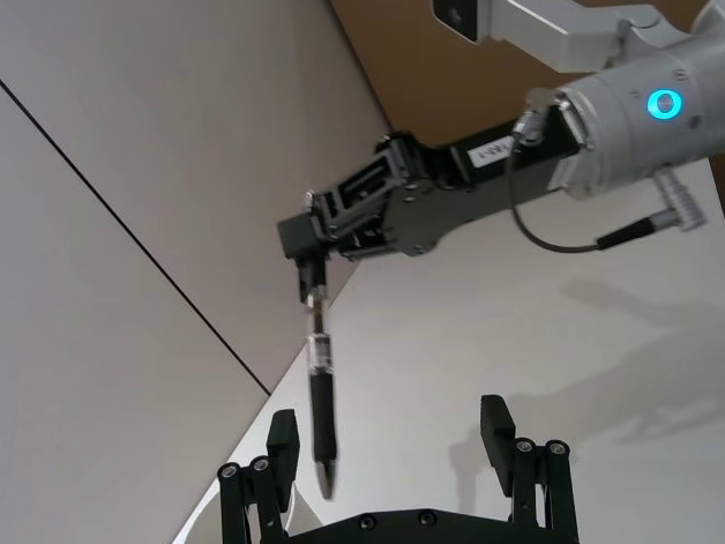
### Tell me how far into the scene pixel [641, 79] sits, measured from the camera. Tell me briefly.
Pixel [641, 79] lies at roughly 0.192m from the camera.

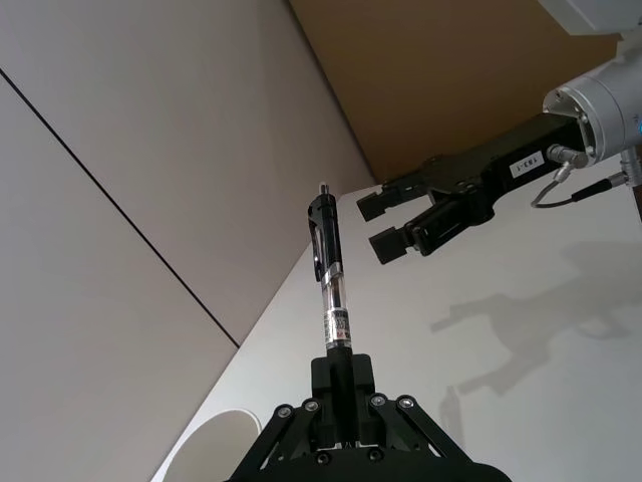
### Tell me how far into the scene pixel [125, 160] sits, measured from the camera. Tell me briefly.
Pixel [125, 160] lies at roughly 0.500m from the camera.

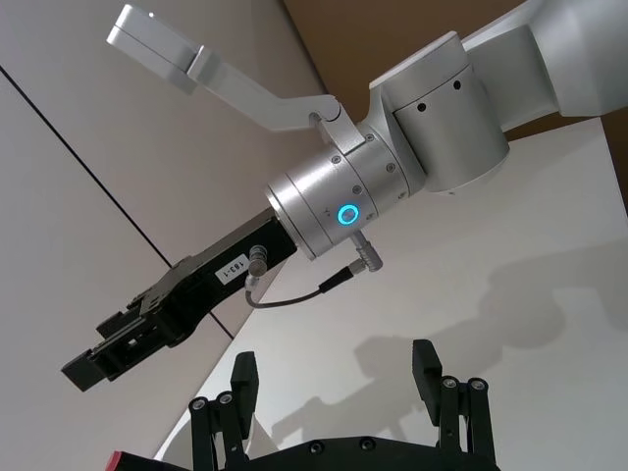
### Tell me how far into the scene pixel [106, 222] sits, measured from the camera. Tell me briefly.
Pixel [106, 222] lies at roughly 0.471m from the camera.

